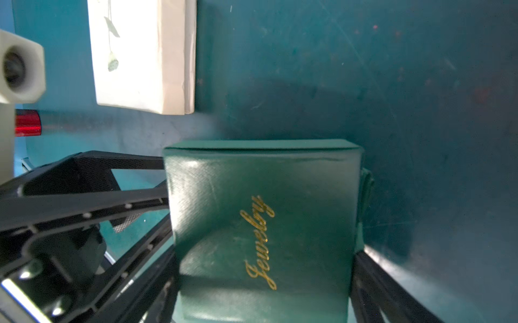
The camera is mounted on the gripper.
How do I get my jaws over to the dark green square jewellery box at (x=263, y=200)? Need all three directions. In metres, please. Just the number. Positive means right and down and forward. -0.003, -0.039, -0.002
